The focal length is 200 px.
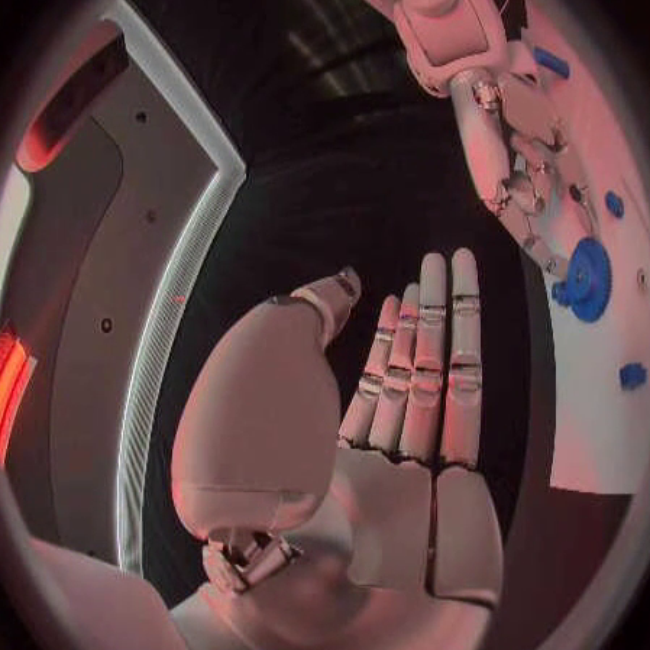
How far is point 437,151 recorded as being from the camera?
0.722m

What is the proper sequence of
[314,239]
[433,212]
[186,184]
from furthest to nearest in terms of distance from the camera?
[186,184]
[314,239]
[433,212]

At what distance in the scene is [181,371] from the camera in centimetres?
97.0

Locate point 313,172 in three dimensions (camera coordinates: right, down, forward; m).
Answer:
(-0.069, -0.719, 1.029)

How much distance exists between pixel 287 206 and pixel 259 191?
1.317 ft

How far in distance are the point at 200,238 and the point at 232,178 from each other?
1.768 ft

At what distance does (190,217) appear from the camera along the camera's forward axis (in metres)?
1.230

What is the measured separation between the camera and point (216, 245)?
49.14 inches

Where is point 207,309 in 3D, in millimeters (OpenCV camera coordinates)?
(-684, -79, 1025)

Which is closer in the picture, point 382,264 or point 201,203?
point 382,264

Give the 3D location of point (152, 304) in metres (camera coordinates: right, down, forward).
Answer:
(-1.186, -0.121, 1.039)

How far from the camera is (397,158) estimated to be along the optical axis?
80.4cm

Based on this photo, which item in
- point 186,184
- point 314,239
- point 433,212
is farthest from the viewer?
point 186,184

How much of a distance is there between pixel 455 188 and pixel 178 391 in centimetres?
160.4

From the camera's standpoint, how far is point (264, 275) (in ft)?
2.946

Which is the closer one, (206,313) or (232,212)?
(206,313)

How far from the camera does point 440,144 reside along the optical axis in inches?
28.70

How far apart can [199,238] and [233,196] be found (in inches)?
17.08

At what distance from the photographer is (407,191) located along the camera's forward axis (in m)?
0.720

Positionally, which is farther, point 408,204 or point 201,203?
point 201,203

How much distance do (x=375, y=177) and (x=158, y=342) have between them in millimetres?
1522

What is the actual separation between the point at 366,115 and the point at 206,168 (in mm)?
1296

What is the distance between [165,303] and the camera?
3.550 feet
